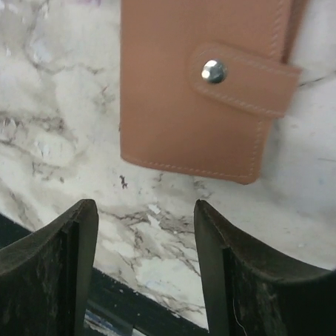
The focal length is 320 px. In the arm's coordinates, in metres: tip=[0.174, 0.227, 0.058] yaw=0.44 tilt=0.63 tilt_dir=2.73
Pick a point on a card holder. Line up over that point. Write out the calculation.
Card holder: at (180, 90)
Going straight down, the gripper lands at: (181, 169)
Offset right in the picture ~ 0.008 m
Offset up in the picture ~ 0.050 m
Picture right, in the arm's axes = (cos(yaw), sin(yaw)) = (cos(0.44), sin(0.44)) = (0.905, 0.426)
Picture up, in the arm's axes = (-sin(yaw), cos(yaw)) = (-0.426, 0.905)
Move = offset right * picture right + offset up * picture up = 0.008 * (0.905, 0.426) + 0.050 * (-0.426, 0.905) = (-0.014, 0.049) m
Target = tip + move = (0.174, 0.227) + (-0.014, 0.049) = (0.160, 0.276) m
Distance to move = sqrt((-0.014)**2 + 0.049**2) = 0.051 m
Lined up to begin with (within 0.02 m)? 0.051 >= 0.02, so no
